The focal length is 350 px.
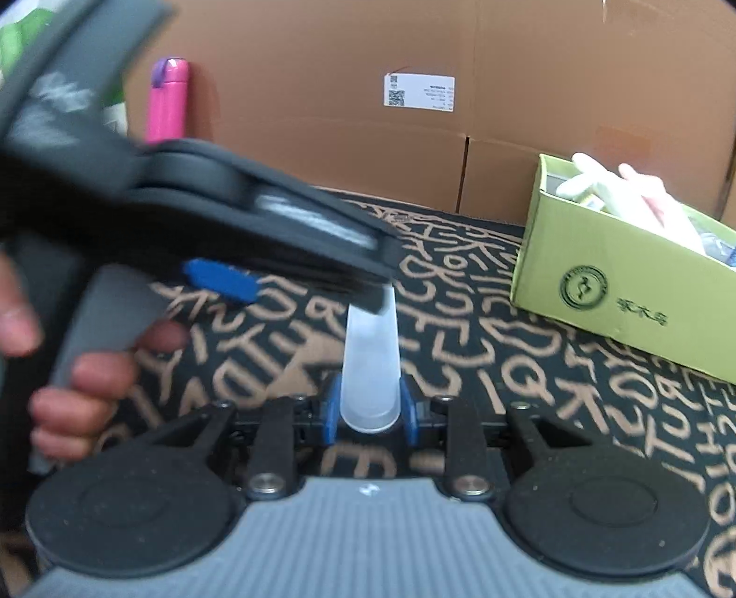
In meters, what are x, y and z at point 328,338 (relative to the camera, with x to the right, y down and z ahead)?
(-0.024, 0.023, 0.206)

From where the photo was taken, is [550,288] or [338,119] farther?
[338,119]

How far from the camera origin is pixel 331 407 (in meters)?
0.102

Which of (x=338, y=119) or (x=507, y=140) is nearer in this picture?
(x=507, y=140)

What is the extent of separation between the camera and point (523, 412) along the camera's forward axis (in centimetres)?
8.5

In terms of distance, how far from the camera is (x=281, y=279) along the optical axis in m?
0.253

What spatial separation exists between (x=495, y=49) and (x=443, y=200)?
18.6cm

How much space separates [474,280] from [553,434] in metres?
0.203

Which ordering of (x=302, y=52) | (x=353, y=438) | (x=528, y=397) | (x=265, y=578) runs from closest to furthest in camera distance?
(x=265, y=578) < (x=353, y=438) < (x=528, y=397) < (x=302, y=52)

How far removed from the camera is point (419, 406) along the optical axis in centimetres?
9.9

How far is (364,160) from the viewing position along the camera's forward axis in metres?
0.397

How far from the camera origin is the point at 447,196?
1.245 feet

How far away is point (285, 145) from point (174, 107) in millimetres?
208

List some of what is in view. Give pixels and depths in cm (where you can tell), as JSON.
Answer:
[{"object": "translucent white plastic tube", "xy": [369, 370]}, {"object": "large brown cardboard box", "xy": [413, 126], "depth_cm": 35.0}, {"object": "green cardboard box", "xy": [624, 285], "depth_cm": 16.6}, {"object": "pink bottle", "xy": [170, 102], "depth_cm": 40.7}]

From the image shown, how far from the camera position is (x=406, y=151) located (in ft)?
1.214

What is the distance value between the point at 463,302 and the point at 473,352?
0.052 m

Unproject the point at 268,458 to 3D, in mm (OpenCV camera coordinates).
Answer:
(-20, 33, 64)

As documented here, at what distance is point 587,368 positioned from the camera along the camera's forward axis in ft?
0.623
